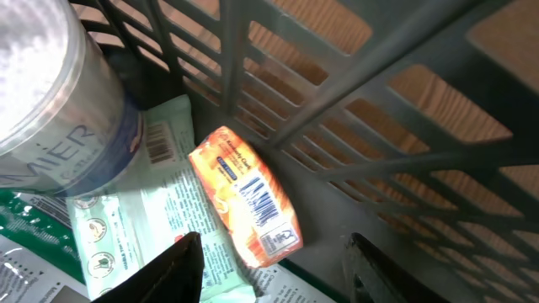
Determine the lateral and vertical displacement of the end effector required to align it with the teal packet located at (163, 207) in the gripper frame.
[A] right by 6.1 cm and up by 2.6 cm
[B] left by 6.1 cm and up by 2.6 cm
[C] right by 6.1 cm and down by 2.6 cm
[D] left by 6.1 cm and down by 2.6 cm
[D] left by 6.1 cm and down by 2.6 cm

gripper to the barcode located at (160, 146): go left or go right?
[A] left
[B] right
[A] left

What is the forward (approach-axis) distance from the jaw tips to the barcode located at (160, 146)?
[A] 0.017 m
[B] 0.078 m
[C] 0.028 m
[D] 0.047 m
[B] 0.078 m

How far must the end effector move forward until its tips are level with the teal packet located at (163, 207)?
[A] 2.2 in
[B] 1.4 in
[A] 2.2 in

